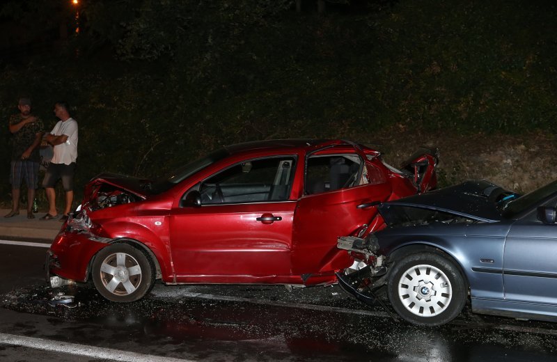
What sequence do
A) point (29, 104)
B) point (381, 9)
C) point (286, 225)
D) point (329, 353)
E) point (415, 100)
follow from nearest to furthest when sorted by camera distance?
point (329, 353), point (286, 225), point (29, 104), point (415, 100), point (381, 9)

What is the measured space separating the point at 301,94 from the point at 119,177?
271 inches

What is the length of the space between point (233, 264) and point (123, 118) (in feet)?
28.2

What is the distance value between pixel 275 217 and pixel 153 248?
1.26m

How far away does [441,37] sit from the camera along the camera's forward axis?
44.5ft

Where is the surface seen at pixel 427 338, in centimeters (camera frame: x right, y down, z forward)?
(124, 132, 571)

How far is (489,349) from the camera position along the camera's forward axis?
5.46m

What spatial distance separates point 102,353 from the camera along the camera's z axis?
17.8ft

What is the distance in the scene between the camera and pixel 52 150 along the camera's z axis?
11039mm

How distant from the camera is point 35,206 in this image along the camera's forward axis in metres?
12.1

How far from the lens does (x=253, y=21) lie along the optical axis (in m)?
14.3

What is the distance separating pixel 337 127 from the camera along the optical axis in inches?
525

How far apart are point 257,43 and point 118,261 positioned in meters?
8.72

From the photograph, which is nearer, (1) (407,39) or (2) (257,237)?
(2) (257,237)

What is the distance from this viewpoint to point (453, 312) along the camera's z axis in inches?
230

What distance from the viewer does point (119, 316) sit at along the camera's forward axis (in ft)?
21.1

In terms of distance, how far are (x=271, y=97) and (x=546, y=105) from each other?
17.3ft

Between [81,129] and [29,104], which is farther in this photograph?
[81,129]

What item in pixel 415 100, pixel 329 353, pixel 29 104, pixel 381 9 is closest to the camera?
pixel 329 353

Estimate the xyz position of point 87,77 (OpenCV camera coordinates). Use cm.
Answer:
(-448, -242, 1600)

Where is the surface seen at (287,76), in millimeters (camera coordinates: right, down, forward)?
(199, -2200, 14422)

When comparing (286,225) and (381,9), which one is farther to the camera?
(381,9)

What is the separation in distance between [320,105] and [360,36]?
2.41 metres
